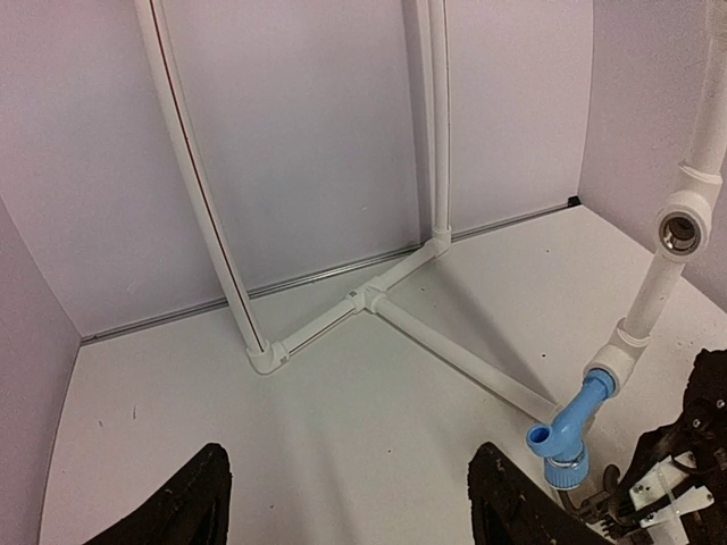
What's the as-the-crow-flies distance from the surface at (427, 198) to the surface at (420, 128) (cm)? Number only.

12.5

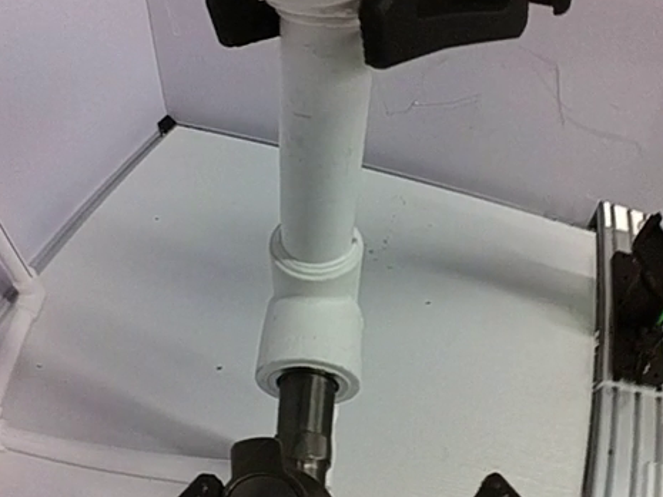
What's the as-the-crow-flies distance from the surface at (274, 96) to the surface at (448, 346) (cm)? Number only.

45.5

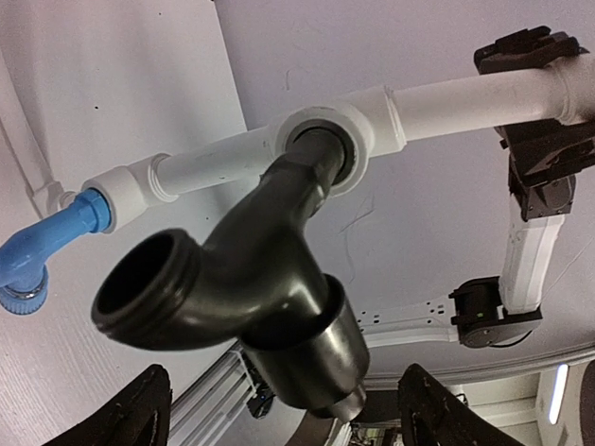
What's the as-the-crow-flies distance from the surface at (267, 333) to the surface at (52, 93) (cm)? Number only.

38.6

